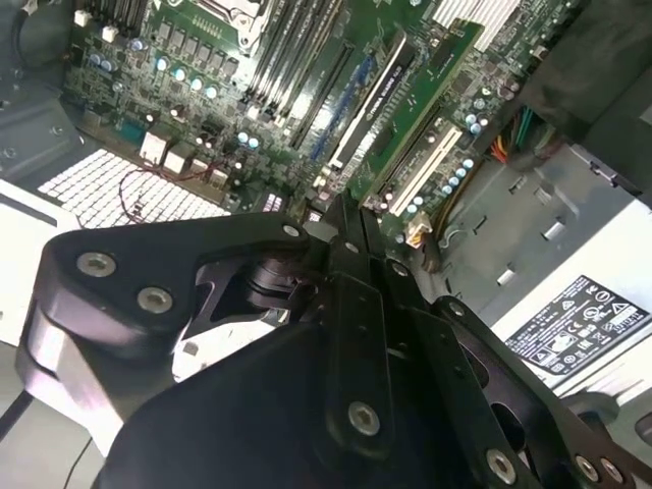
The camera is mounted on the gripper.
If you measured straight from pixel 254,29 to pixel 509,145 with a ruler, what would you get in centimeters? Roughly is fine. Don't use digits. twenty centimetres
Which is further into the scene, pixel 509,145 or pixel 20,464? pixel 20,464
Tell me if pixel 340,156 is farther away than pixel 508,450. yes
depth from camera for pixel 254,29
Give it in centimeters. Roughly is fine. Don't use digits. twenty-nine centimetres
